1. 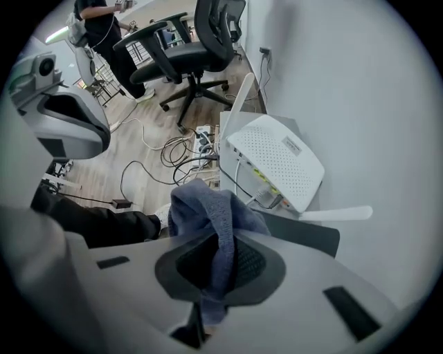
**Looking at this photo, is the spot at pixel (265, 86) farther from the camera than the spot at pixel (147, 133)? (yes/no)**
No

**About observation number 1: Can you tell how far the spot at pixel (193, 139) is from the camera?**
68.9 centimeters

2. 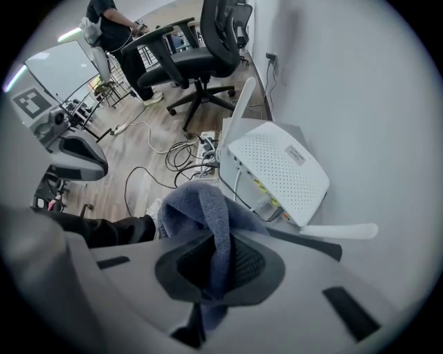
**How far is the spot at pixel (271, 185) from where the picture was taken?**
14.7 centimeters

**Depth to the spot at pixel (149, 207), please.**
58.2 centimeters

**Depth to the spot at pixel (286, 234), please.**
11.3 centimeters

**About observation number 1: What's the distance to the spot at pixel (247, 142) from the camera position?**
17.2 centimeters

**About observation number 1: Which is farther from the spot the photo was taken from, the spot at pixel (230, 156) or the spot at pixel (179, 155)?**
The spot at pixel (179, 155)

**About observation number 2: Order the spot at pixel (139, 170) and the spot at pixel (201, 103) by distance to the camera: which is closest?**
The spot at pixel (139, 170)

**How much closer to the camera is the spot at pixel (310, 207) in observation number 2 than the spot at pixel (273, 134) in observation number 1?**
4.4 centimeters

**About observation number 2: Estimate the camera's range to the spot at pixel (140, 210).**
57.7 centimeters

